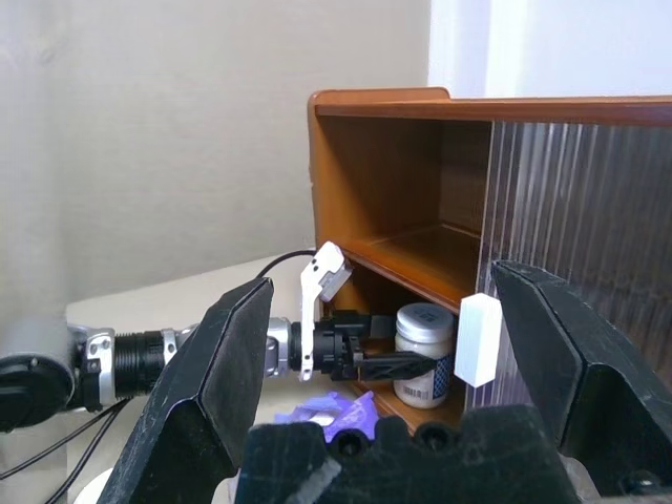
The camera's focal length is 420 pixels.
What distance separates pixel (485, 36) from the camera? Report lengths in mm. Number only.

791

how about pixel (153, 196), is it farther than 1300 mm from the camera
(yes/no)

no

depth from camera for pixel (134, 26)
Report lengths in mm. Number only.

676

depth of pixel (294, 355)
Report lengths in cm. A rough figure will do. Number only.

37

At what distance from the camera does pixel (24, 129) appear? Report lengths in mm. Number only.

649

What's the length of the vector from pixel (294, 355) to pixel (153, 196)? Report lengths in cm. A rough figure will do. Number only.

53

